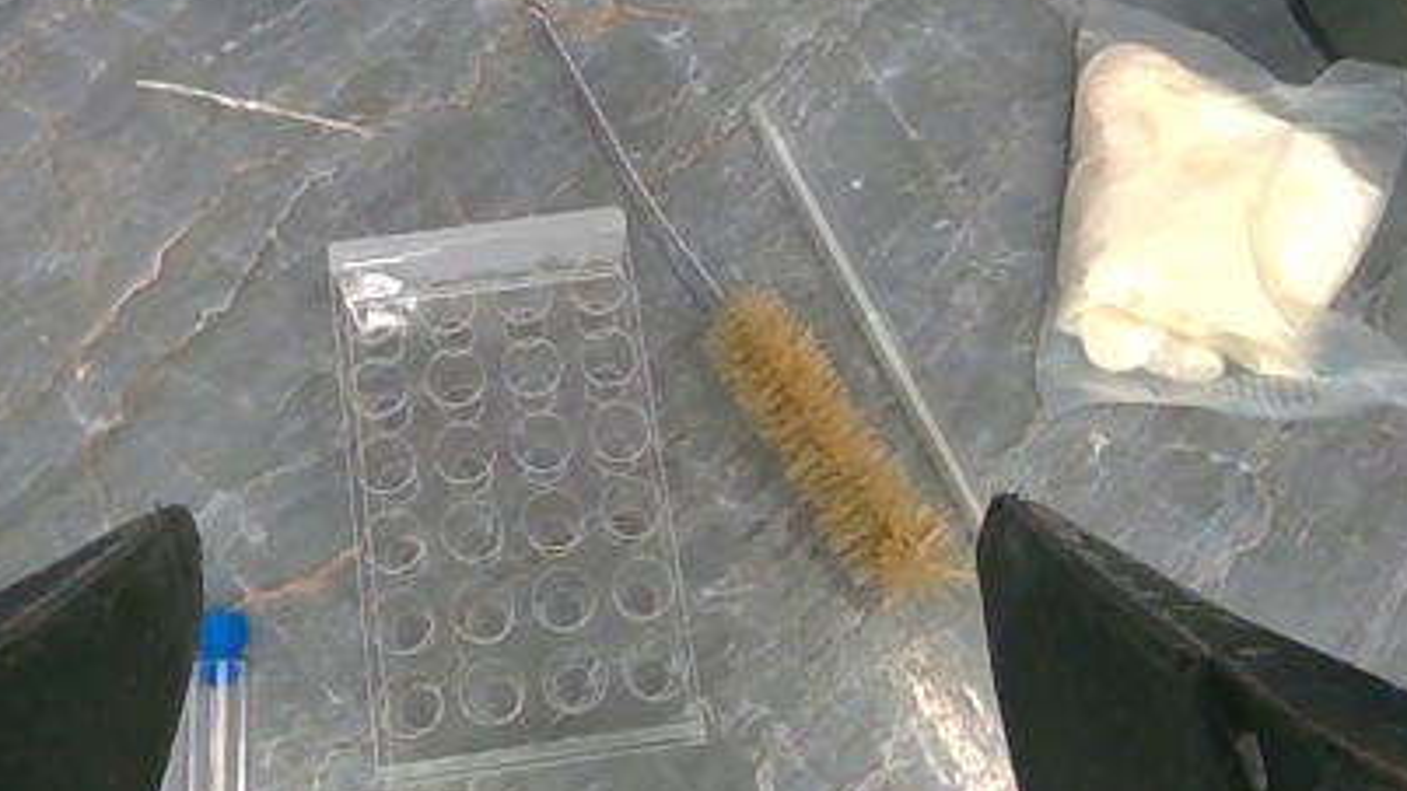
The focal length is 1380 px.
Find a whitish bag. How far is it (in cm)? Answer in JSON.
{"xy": [1226, 187], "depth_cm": 36.6}
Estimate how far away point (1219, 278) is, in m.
0.359
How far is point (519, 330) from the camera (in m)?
0.366
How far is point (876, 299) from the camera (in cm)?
37.8
